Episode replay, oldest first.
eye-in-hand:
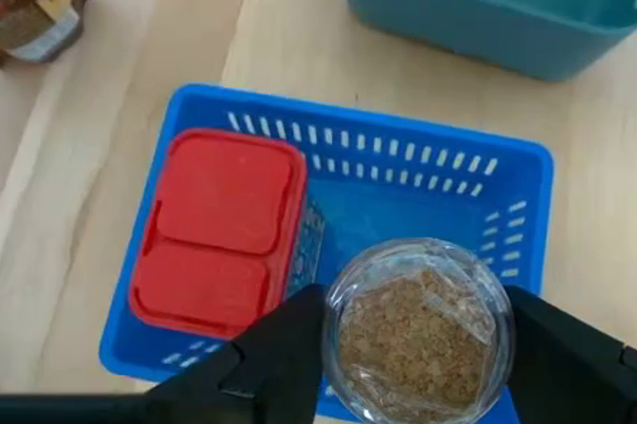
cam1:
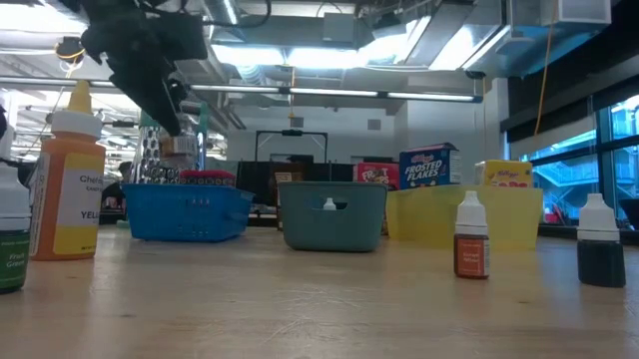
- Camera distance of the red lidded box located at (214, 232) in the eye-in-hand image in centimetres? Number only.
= 14.5
